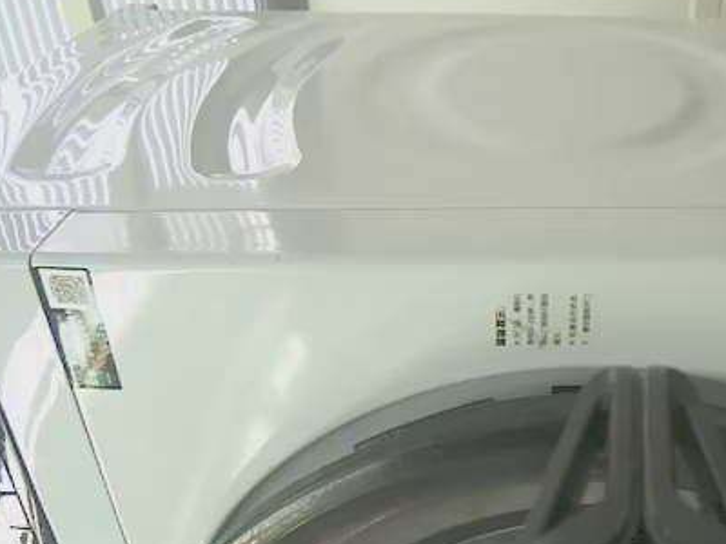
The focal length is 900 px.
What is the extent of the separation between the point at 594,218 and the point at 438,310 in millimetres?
92

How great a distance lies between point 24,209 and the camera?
1.633 ft

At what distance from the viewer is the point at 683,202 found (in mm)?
442

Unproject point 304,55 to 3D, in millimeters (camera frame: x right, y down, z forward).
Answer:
(-40, -156, 690)

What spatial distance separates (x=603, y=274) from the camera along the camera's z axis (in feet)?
1.330

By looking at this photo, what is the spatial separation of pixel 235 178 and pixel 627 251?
0.217 metres

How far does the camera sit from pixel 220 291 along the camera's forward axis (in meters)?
0.437

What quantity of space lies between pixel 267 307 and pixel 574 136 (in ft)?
0.688

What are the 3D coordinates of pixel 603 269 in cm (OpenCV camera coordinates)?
(10.9, -0.2, 40.5)

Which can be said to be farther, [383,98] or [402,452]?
[383,98]

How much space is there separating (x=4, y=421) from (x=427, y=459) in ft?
0.684

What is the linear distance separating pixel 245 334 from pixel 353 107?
204mm

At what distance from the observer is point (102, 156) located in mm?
551

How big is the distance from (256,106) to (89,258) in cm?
18.8

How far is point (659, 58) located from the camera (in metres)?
0.628

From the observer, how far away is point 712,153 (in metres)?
0.490

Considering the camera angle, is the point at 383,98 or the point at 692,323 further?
the point at 383,98

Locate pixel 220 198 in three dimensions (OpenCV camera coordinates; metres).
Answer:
(-0.070, -0.037, 0.495)

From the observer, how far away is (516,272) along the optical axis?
1.360ft

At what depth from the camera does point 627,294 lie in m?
0.404
